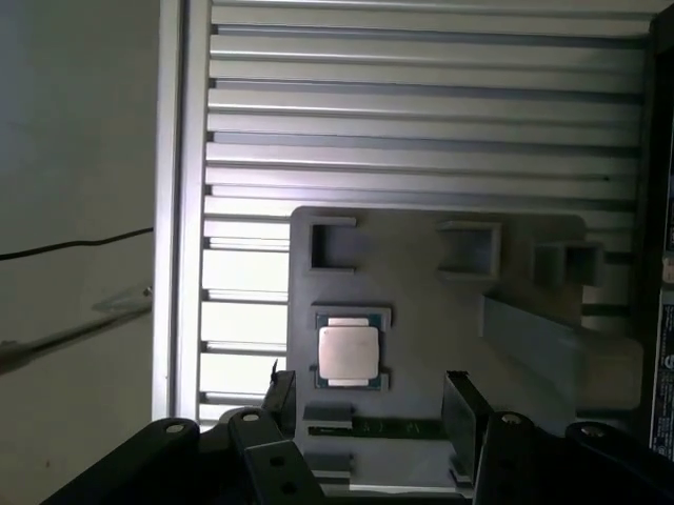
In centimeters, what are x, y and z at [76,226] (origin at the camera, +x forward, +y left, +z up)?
(114.5, 72.7, 8.6)

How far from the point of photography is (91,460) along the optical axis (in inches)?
46.17

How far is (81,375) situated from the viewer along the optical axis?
1.157 meters

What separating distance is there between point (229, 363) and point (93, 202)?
41.08 inches

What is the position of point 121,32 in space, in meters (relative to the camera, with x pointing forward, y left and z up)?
(1.124, 0.591, 0.616)

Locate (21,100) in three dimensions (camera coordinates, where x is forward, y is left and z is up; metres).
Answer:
(1.136, 0.873, 0.434)

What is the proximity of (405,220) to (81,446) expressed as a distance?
1.295 m

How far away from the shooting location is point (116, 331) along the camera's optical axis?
1.150 metres

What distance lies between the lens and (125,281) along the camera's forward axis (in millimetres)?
1147

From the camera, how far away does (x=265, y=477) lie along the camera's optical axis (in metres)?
0.083

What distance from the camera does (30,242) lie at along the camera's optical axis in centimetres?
114.9

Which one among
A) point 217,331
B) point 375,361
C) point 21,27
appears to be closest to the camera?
point 375,361

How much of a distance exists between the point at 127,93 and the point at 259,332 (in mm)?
1091

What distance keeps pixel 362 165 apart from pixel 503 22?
5.83 inches

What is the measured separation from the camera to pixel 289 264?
308mm

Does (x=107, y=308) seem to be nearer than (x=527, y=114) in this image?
No

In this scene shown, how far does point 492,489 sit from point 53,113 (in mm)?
1407

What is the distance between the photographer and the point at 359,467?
0.314 metres

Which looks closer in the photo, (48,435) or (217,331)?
(217,331)

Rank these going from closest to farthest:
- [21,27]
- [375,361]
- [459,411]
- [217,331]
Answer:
[459,411] → [375,361] → [217,331] → [21,27]

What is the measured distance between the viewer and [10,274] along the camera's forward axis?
1.153 meters

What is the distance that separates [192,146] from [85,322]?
1065mm
